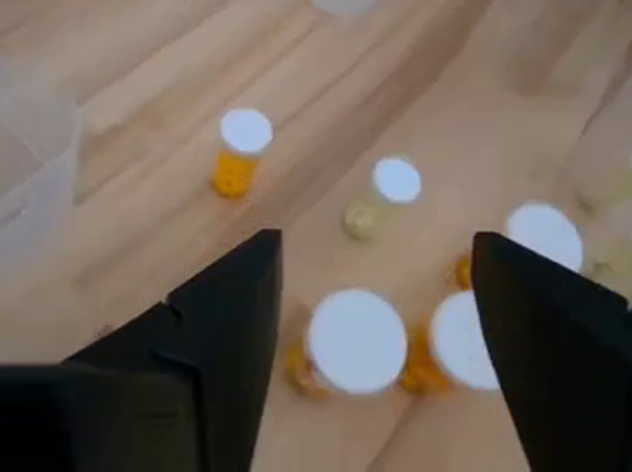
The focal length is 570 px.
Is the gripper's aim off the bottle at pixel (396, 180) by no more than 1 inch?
no

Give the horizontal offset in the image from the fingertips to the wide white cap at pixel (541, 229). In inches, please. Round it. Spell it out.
right: four inches

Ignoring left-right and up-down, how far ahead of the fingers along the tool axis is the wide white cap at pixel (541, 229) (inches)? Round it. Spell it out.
seven inches

